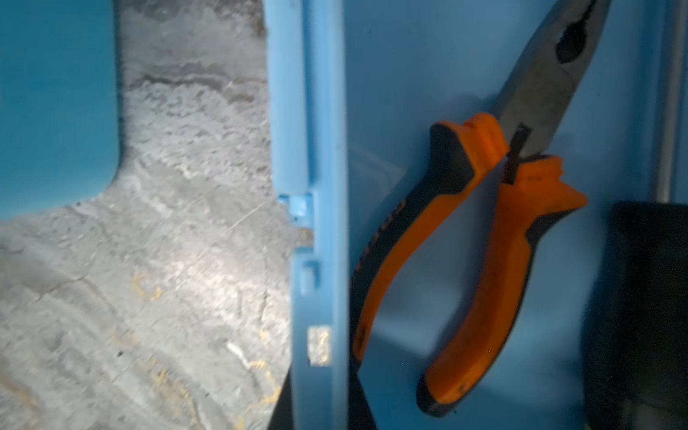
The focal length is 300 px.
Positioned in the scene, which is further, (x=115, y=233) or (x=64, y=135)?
(x=115, y=233)

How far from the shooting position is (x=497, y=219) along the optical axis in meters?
0.113

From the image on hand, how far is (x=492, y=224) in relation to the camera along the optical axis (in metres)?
0.119

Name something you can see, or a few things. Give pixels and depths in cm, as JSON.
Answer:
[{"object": "black-handled screwdriver", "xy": [650, 325], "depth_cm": 10.6}, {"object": "open box", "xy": [319, 166], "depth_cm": 5.6}]

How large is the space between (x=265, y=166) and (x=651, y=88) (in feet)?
0.475

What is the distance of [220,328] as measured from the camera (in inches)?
5.23

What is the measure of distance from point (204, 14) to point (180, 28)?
1.1 cm

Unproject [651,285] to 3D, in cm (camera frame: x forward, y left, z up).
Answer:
(10.6, -10.0, -2.1)

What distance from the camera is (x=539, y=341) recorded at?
129 millimetres

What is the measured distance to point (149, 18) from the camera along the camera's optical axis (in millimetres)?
113

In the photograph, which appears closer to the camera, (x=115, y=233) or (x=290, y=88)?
(x=290, y=88)

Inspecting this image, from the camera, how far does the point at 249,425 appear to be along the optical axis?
5.50 inches

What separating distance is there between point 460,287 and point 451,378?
0.032m

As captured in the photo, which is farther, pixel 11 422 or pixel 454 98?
pixel 11 422

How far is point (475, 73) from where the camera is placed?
11.1 centimetres

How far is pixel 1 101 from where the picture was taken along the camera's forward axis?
7.0 centimetres

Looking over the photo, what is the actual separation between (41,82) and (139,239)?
0.067 m

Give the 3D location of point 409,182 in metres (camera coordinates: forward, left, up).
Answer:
(0.118, -0.025, 0.013)
